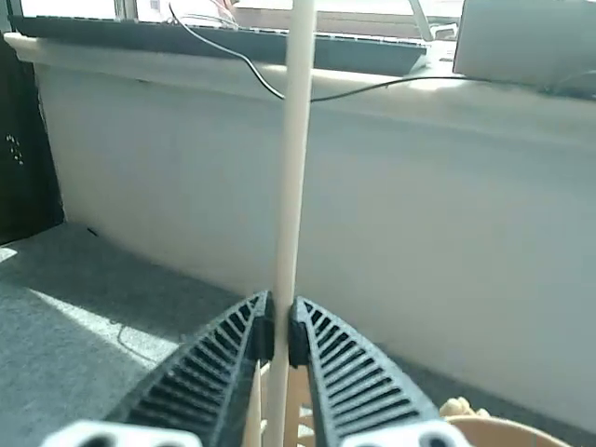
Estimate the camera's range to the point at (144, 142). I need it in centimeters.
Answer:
About 49.5 cm from the camera.
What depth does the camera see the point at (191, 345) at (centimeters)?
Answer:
I'd estimate 10.1 cm.
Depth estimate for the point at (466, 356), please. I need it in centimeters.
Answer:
Estimated at 38.7 cm.
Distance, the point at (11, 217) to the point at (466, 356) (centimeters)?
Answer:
About 59.7 cm.
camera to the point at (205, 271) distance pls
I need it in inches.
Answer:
Close to 20.8 in.
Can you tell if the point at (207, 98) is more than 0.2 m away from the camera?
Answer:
yes
